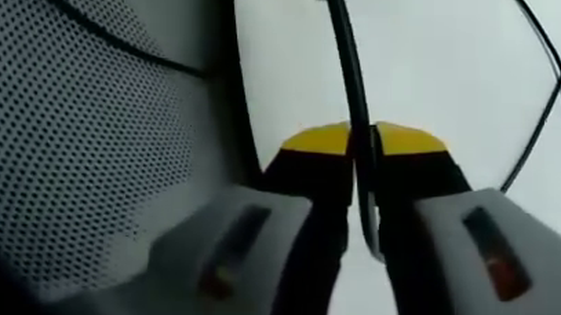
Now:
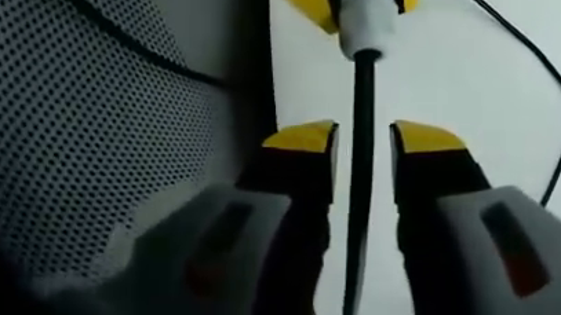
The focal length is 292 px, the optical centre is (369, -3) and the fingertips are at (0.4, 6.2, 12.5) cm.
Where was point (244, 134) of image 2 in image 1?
[223, 120]
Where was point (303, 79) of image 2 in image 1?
[270, 51]
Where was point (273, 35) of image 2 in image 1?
[237, 9]
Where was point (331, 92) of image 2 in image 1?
[298, 63]
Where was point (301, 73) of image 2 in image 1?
[267, 46]
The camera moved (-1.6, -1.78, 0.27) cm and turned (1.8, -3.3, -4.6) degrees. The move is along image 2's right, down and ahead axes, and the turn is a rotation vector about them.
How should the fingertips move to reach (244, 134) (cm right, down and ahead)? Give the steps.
In image 1: (223, 120)
Lens distortion: too large to triangulate
Depth ≈ 17.8 cm
Right of the camera ≈ -8.9 cm
Down from the camera ≈ 9.8 cm
Offset = (right, down, depth) - fingertips = (-8.9, 9.8, 17.8) - (0.4, 6.2, 12.5) = (-9.3, 3.6, 5.3) cm
Between the fingers? no
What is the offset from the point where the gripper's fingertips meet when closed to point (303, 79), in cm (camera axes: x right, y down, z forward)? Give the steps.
In image 1: (270, 51)
Lens distortion: small
With the camera's turn undone = (270, 51) rotated by (-1.8, 3.3, 4.6) degrees = (284, 52)
Disparity in y = 52 - 79 = -27 px
Pixels from centre = 52 - (-3) = 55 px
Depth = (focal length · move down - pixels from centre · move ahead) / disparity = (292 · (-1.78) - 55 · 0.27) / (-27) = (-519.76 - 14.85) / (-27) = -534.61 / (-27) = 19.8 cm
Right of the camera ≈ -4.6 cm
Down from the camera ≈ 5.8 cm
Offset = (right, down, depth) - fingertips = (-4.6, 5.8, 19.8) - (0.4, 6.2, 12.5) = (-5.0, -0.4, 7.3) cm
Between the fingers? no
